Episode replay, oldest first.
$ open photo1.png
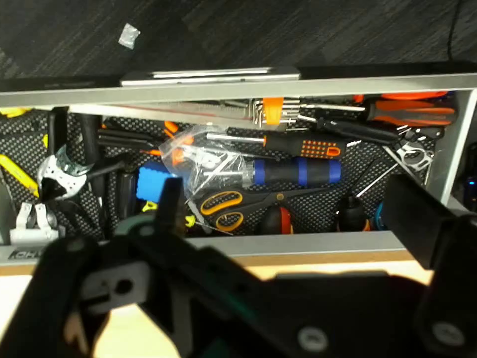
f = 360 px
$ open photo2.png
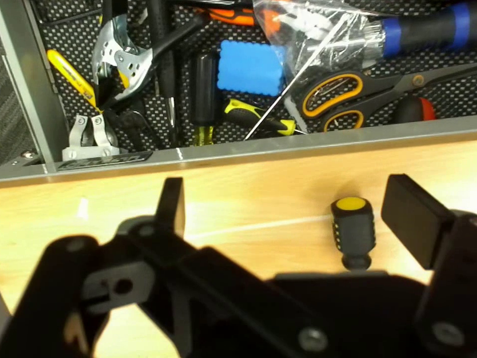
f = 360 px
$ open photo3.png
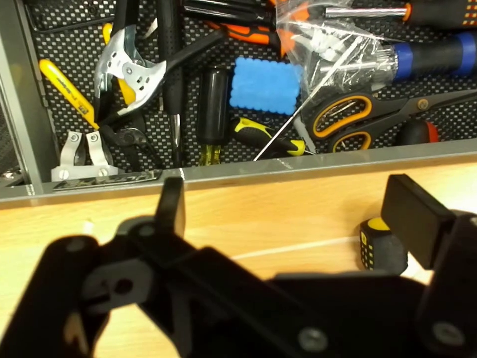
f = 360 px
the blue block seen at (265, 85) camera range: 35.9 cm.
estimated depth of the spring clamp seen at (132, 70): 34.3 cm.
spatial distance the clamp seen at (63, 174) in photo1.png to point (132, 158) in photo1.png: 8.8 cm.
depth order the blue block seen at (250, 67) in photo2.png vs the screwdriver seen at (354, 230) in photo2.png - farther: The blue block.
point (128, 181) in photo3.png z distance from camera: 33.8 cm.
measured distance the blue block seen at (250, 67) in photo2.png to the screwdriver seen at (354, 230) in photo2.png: 19.0 cm.
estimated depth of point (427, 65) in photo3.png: 35.9 cm.
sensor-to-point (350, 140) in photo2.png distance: 33.3 cm.
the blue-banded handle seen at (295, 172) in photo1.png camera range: 48.4 cm.
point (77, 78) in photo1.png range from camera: 43.6 cm.
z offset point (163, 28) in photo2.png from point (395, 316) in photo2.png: 29.0 cm.
